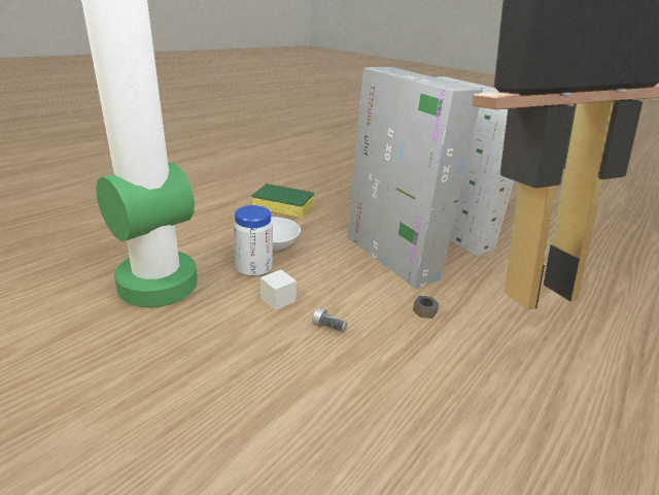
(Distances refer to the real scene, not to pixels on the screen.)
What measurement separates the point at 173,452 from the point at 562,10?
468 mm

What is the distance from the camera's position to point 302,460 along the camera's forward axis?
44.4 cm

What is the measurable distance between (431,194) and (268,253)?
0.267 metres

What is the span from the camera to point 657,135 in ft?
5.957

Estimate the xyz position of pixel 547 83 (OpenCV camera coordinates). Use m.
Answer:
(0.102, -0.077, 0.210)

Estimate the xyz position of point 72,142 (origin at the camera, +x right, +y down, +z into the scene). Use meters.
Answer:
(-0.712, -0.290, 1.244)

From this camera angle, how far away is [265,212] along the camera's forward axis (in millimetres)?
695

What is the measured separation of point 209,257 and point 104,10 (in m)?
0.396

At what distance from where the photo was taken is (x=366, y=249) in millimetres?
815

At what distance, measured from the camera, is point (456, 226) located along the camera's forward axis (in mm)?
855

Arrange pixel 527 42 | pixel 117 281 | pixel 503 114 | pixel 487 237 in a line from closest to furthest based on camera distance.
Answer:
pixel 527 42 < pixel 117 281 < pixel 503 114 < pixel 487 237

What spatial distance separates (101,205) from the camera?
60.3 centimetres

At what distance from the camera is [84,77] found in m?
2.063

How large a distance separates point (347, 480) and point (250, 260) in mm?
367

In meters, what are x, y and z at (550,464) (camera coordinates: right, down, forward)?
(0.226, 0.221, 0.458)

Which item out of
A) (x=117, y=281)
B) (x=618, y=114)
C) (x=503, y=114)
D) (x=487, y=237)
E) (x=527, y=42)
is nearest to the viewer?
(x=527, y=42)

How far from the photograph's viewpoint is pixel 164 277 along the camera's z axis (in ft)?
2.104

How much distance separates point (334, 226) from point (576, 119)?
66.3 cm

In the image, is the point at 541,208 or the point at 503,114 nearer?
the point at 541,208

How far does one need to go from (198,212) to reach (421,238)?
1.544ft

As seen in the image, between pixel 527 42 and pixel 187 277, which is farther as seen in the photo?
pixel 187 277

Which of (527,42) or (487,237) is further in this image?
(487,237)

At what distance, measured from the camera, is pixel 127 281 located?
0.629 m
